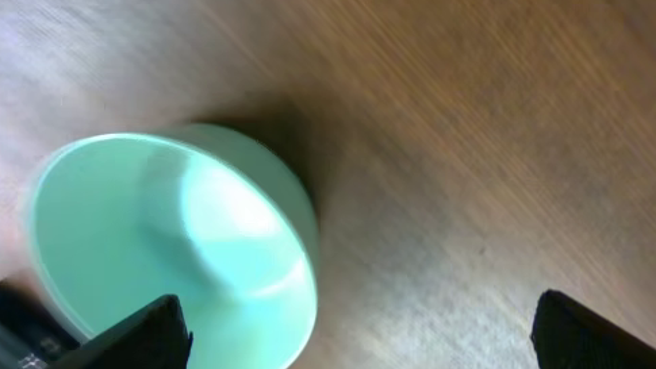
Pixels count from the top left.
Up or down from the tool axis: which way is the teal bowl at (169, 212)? Down.
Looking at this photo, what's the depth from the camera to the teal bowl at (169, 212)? About 21.6 cm.
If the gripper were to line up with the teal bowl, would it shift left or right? Left.
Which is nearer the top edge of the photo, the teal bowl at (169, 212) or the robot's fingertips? The teal bowl at (169, 212).
